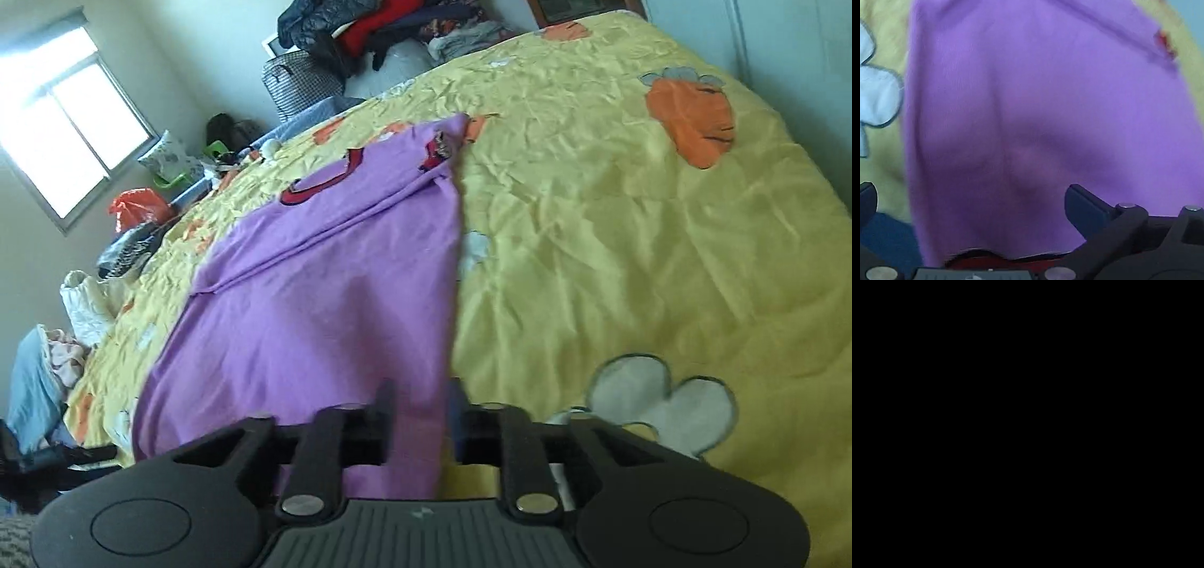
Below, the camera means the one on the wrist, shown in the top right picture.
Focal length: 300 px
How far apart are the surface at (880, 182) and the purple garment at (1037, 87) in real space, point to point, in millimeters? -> Looks like 139 millimeters.
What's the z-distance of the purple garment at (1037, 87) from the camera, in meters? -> I'd say 0.241 meters.
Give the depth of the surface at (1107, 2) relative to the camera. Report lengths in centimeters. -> Depth: 46.2 centimeters.
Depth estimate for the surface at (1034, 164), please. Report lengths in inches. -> I'd say 8.0 inches.
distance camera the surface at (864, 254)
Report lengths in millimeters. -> About 63 millimeters.
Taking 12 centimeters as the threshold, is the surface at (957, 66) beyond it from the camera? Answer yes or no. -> Yes.
